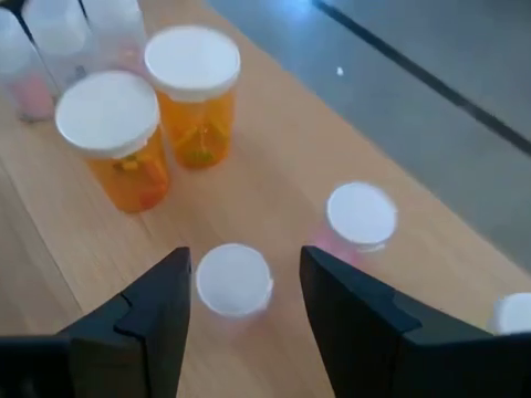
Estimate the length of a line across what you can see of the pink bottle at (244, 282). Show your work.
Physical span: about 2.6 cm
Opposite edges: (203, 304), (270, 269)
Span in the image = sqrt((270 - 203)^2 + (304 - 269)^2) = 76 px
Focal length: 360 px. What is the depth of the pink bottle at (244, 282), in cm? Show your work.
Depth = focal length * physical span / span in the image = 360 * 2.6 / 76 = 12.3 cm
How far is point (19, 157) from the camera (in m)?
0.226
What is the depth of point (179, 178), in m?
0.216
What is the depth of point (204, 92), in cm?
16.0
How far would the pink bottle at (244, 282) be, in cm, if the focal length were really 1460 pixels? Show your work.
Depth = focal length * physical span / span in the image = 1460 * 2.6 / 76 = 49.9 cm
